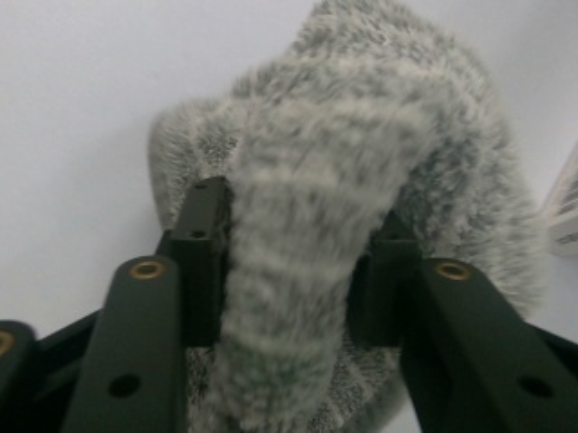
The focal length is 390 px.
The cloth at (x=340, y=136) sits 8.1 centimetres from the camera.
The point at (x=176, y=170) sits 13.2 centimetres from the camera.
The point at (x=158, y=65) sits 19.5 centimetres from the camera.
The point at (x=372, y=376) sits 10.4 centimetres from the camera.
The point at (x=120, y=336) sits 5.8 centimetres from the camera.
